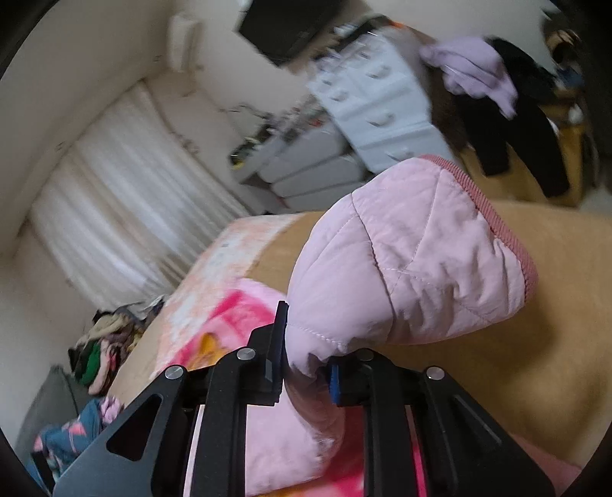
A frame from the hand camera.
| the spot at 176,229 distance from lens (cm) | 234.8 |
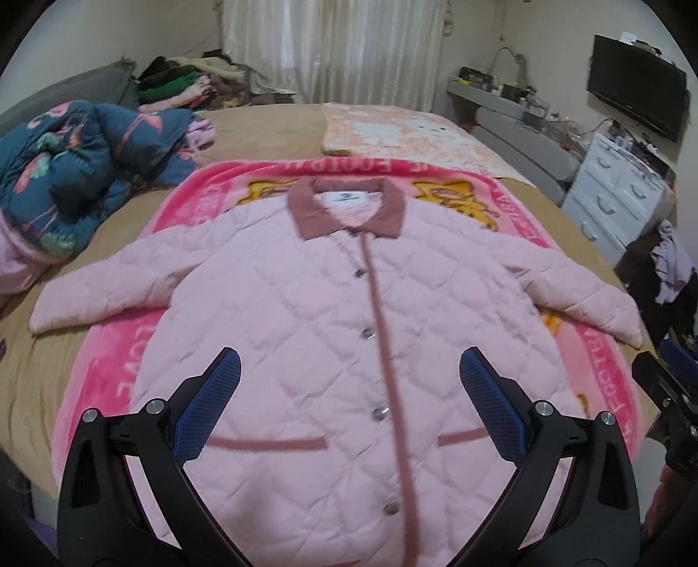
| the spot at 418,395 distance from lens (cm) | 25.4 |
